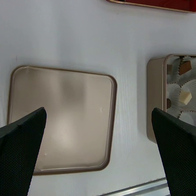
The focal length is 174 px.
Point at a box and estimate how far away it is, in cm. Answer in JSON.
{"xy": [154, 99], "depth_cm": 34.2}
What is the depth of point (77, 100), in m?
0.32
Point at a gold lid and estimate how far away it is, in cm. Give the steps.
Position in the image: (62, 116)
Edges: (55, 174), (65, 69)
Size in the image = sqrt((65 - 55)^2 + (174 - 69)^2) = 105 px
Physical size ≈ 19.0 cm
Distance from the camera = focal length * physical size / size in the image = 174 * 19.0 / 105 = 31.5 cm
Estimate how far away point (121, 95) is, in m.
0.35
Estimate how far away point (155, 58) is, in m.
0.35
